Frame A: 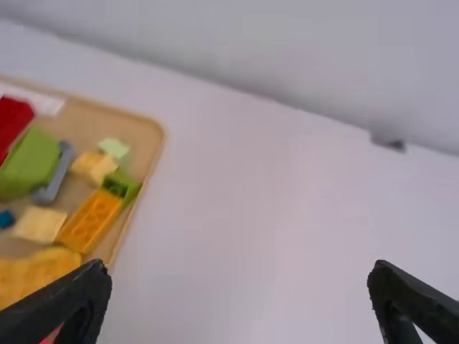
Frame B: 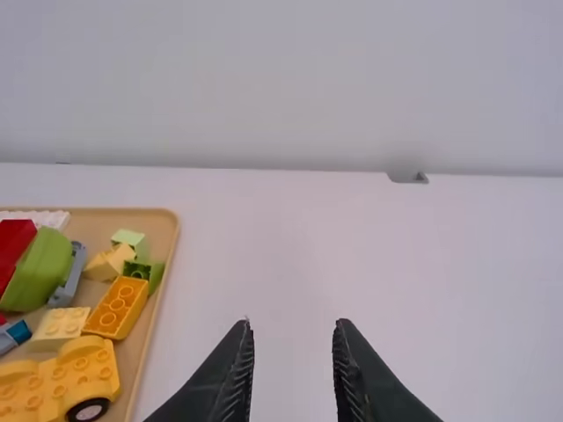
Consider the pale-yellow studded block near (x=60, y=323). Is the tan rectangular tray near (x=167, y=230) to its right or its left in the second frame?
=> right
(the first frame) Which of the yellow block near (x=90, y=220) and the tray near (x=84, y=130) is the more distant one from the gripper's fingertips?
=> the tray
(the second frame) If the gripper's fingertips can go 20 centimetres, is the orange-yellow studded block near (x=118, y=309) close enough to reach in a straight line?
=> no
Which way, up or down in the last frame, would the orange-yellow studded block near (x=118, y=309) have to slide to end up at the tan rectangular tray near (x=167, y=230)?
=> up
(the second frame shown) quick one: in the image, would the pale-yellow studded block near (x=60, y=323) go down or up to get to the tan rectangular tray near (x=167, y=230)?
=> up
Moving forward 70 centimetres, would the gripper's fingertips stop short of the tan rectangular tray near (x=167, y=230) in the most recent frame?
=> no
